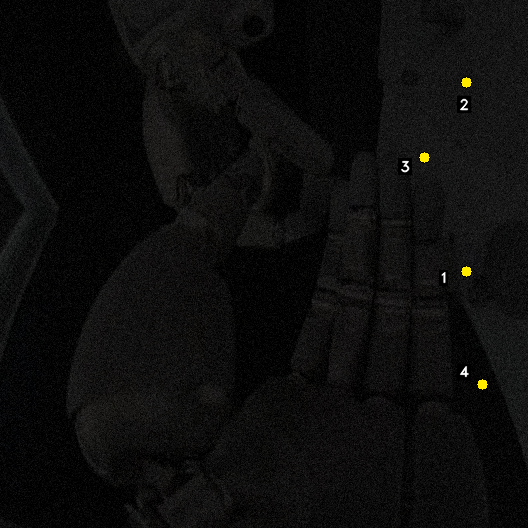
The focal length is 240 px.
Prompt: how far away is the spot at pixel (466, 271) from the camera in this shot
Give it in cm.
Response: 18.5 centimeters

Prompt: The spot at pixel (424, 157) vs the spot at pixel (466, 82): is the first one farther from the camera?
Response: yes

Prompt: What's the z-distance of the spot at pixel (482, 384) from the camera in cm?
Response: 16.9 centimeters

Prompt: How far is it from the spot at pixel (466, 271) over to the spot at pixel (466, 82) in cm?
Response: 14.3 centimeters

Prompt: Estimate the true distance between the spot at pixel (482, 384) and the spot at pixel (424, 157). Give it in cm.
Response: 20.6 centimeters

